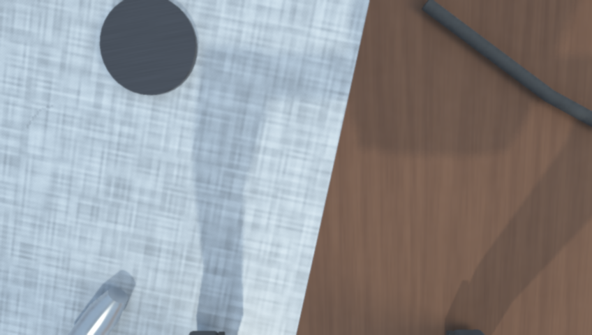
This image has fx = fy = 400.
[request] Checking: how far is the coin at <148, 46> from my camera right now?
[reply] From the viewpoint of this photo, the coin at <148, 46> is 106 millimetres away.
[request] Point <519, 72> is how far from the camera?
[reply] Point <519, 72> lies at roughly 102 millimetres from the camera.
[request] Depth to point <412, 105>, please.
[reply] From the look of it, point <412, 105> is 108 millimetres from the camera.
